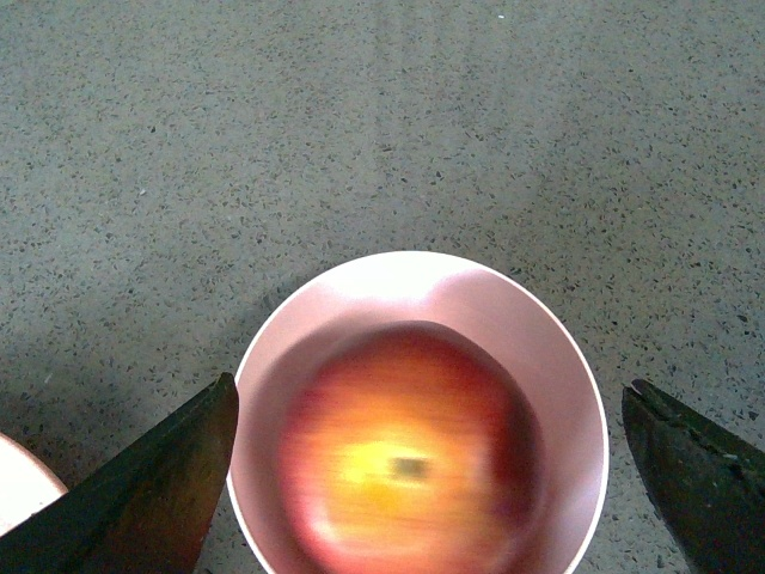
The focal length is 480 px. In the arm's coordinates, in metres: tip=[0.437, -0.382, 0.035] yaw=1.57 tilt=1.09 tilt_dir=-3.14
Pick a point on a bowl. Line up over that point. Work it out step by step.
Bowl: at (550, 347)
Spot straight below the gripper: (401, 482)
Offset right in the picture ≈ 0.048 m
Offset up in the picture ≈ 0.034 m
Picture right, in the arm's axes = (cos(yaw), sin(yaw)) = (cos(1.57), sin(1.57)) = (0.001, 1.000)
Picture up, in the arm's axes = (-sin(yaw), cos(yaw)) = (-1.000, 0.001)
Move = offset right × picture right + offset up × picture up = 0.048 × (0.001, 1.000) + 0.034 × (-1.000, 0.001) = (-0.034, 0.048) m
New position = tip + move = (0.437, -0.382) + (-0.034, 0.048) = (0.403, -0.334) m
Distance to move = √((-0.034)² + 0.048²) = 0.059 m
Lined up already (within 0.02 m)? 0.059 ≥ 0.02, so no
